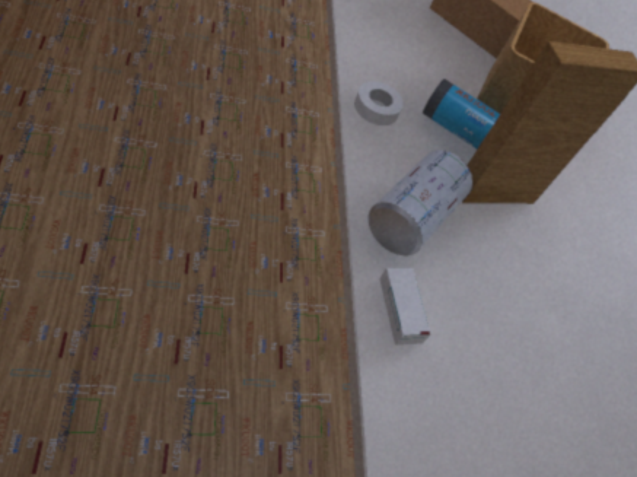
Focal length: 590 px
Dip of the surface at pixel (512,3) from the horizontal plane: 1 deg
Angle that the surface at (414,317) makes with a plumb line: 90 deg
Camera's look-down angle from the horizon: 52 deg
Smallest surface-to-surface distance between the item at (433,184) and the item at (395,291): 0.7in
